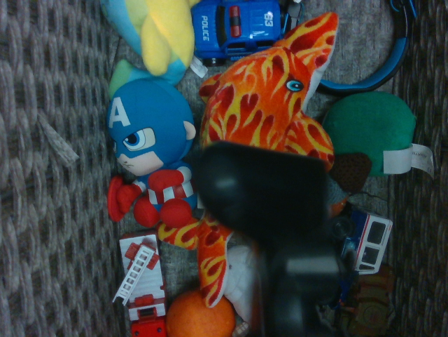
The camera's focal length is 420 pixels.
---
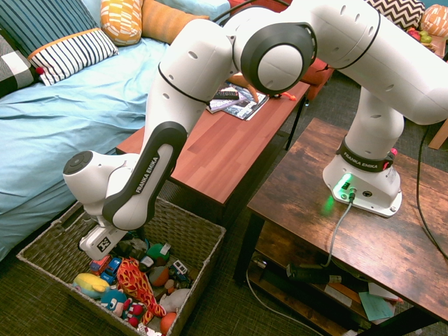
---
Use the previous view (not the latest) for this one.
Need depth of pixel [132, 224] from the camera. 14.6 in
